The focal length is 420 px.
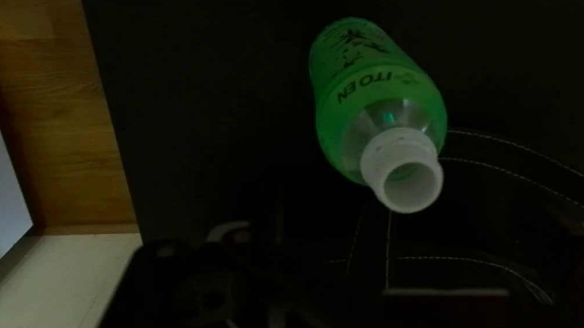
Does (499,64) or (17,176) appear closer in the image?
(499,64)

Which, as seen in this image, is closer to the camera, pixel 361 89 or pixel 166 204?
pixel 361 89

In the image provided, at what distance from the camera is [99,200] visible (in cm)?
94.3

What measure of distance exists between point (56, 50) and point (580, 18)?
0.819 meters

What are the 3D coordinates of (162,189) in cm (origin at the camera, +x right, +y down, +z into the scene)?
(-12.2, 2.4, 41.0)

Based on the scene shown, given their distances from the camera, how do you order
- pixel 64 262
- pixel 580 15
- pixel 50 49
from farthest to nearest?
1. pixel 64 262
2. pixel 50 49
3. pixel 580 15

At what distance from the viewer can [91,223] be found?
97.1 cm

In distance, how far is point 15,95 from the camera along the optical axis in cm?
83.8

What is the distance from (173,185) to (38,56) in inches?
22.67

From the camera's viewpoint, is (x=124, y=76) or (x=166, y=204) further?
(x=166, y=204)

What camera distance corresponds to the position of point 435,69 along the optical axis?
347 millimetres

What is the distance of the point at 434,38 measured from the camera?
0.335 meters

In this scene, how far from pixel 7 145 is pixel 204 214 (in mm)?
678

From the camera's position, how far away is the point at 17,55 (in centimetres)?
80.2

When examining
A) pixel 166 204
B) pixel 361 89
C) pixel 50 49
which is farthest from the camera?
pixel 50 49

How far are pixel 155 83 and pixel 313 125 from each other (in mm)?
139

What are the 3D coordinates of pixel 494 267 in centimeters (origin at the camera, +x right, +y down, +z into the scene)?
(19.2, 9.8, 39.5)

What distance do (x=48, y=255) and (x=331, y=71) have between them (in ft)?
2.931

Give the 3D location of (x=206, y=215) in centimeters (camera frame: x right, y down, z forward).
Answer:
(-8.3, 5.0, 42.3)

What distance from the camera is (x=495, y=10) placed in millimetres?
323

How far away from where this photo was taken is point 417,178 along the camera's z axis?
169 mm

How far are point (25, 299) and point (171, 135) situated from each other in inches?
24.64

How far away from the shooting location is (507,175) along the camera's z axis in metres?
0.376
